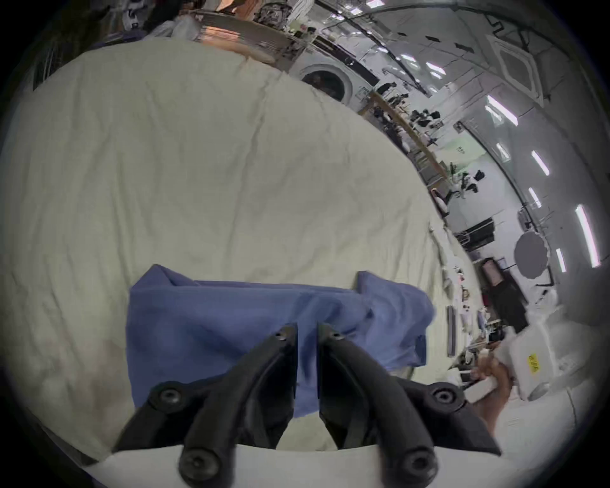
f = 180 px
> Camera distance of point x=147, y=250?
120 mm
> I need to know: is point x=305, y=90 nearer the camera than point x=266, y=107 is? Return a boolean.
False
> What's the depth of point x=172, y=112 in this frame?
170 mm
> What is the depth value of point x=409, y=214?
426 mm
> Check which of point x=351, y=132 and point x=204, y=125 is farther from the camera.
Point x=351, y=132
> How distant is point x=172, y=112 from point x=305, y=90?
498 mm
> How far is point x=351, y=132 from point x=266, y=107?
284 mm
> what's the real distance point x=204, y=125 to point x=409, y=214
485 mm
